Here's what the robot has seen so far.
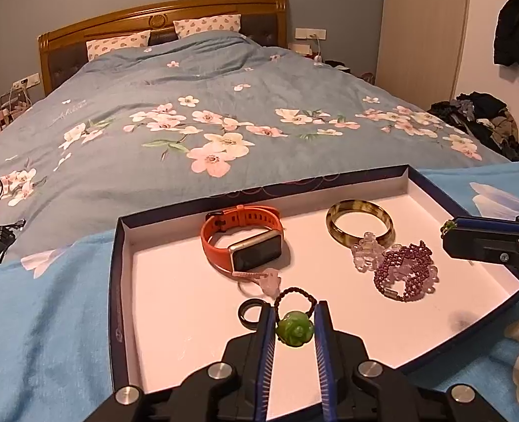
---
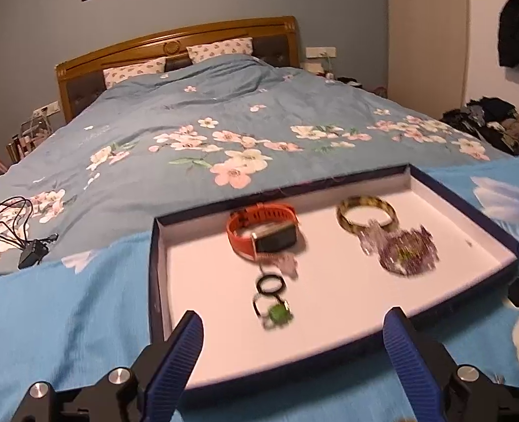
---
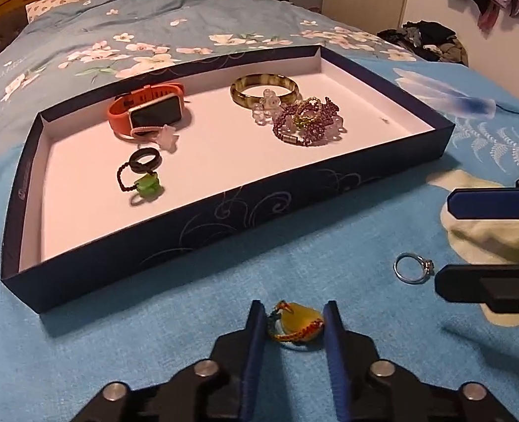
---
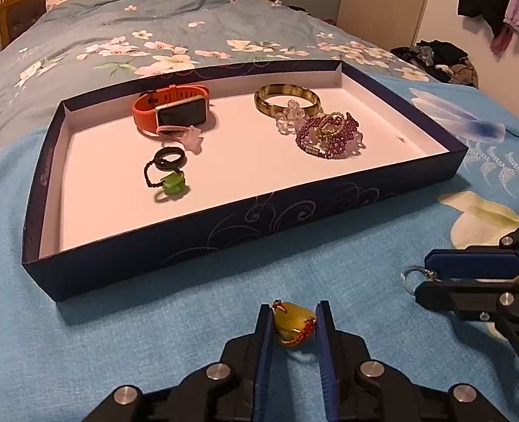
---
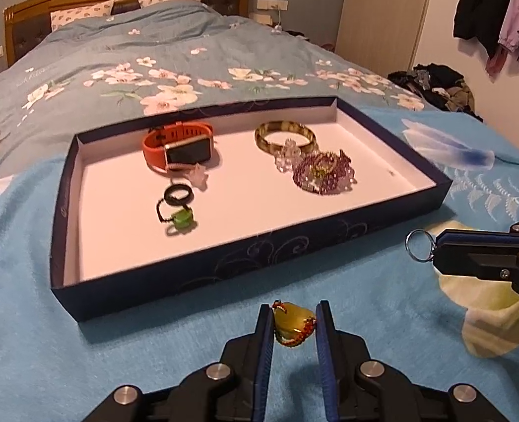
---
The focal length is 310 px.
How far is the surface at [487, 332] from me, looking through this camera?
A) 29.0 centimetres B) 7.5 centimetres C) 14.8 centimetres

C)

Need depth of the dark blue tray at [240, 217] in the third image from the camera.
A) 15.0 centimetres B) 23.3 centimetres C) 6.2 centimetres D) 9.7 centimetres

A)

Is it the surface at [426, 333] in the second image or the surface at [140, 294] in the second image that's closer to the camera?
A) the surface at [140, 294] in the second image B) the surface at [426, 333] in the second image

B)

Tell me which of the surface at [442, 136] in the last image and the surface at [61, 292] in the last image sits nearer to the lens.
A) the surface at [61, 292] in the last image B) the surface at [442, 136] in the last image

A)

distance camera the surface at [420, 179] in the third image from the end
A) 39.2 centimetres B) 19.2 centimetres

B)

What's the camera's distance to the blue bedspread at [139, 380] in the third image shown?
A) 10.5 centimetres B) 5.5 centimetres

A)

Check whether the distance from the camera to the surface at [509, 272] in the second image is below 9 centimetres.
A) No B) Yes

A)

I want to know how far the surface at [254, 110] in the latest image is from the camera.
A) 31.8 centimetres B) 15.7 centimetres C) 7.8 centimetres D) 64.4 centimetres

A)

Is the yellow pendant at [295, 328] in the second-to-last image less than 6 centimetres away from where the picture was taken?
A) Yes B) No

B)

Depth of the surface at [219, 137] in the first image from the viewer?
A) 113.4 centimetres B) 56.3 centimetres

B)

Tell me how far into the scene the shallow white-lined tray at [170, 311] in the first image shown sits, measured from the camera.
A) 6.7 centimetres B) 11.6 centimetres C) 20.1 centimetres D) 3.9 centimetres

C)

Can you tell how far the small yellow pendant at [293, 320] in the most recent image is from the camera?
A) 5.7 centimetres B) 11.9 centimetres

B)

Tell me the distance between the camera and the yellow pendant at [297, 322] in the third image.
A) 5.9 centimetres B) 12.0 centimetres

B)

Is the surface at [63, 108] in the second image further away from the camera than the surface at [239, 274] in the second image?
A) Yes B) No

A)

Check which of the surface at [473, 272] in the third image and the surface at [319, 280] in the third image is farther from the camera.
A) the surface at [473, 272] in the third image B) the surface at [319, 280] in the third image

B)

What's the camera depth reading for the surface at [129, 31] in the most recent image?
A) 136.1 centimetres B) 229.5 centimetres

A)

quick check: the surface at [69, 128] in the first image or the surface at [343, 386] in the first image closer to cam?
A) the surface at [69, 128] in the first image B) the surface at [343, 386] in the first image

B)

